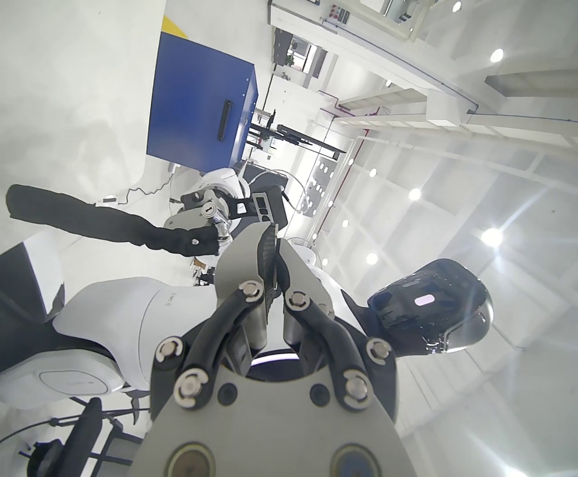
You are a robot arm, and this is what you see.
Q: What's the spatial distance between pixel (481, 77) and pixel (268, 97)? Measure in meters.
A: 5.184 m
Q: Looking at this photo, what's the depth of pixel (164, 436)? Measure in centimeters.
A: 5.0 cm
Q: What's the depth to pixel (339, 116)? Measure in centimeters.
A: 696.6 cm
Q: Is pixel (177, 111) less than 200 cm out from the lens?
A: yes
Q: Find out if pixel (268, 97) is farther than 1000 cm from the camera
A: no
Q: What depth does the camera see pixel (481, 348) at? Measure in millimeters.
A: 2847 mm
